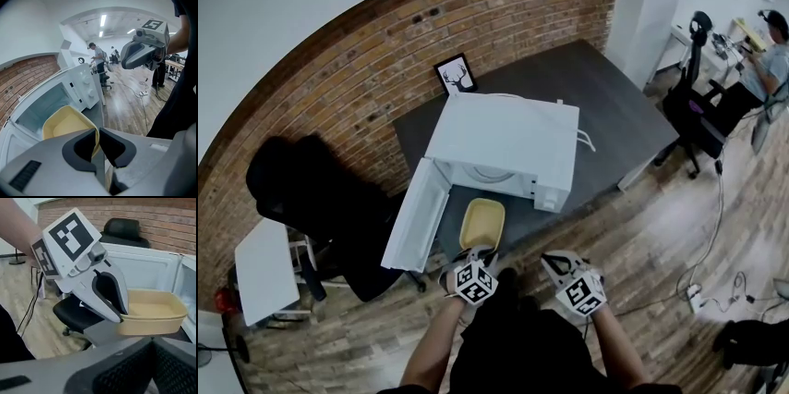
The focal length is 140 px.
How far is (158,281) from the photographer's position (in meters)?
0.483

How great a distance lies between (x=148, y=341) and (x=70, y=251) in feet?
0.495

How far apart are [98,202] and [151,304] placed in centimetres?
152.0

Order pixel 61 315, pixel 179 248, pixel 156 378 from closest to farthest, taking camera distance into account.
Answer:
pixel 156 378 < pixel 179 248 < pixel 61 315

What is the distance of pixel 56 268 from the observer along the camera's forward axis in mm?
189

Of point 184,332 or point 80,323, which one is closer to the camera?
point 184,332

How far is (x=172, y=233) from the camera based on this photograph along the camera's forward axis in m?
0.843

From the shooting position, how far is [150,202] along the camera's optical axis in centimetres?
91.8

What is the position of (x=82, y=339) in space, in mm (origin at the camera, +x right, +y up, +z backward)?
(-161, -415, -1428)

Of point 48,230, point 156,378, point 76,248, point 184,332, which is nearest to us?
point 156,378

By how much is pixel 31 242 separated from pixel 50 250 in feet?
0.189

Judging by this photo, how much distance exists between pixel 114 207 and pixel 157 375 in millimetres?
1491

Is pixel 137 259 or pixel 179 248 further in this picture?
pixel 179 248

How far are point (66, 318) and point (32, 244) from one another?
2.836ft

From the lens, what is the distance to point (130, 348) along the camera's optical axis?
9.9 centimetres

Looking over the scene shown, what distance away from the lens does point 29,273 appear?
2914 millimetres

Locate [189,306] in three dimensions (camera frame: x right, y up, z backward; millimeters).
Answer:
(350, -57, -468)

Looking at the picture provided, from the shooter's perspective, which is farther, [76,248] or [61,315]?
[61,315]

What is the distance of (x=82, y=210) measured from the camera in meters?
1.731

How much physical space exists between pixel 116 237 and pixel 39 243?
107.0cm

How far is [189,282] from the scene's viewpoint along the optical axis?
1.488 feet

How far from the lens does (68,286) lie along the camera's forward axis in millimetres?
224

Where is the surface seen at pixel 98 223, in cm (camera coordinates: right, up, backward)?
(-3.3, 81.0, -149.9)
